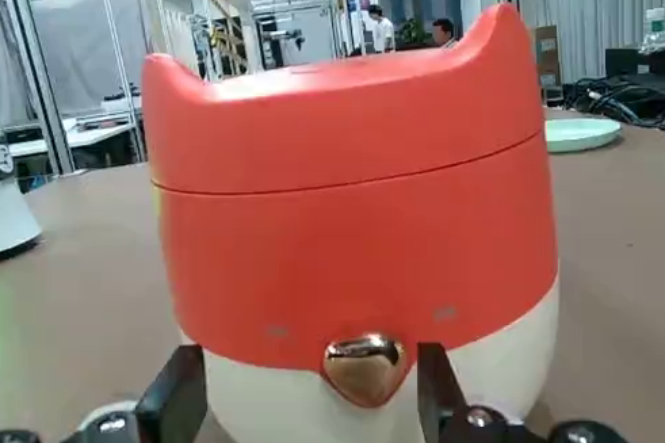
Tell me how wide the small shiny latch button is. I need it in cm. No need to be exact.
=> 3 cm.
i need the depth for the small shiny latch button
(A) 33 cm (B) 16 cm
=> (B)
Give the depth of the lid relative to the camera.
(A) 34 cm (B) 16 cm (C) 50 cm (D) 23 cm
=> (B)
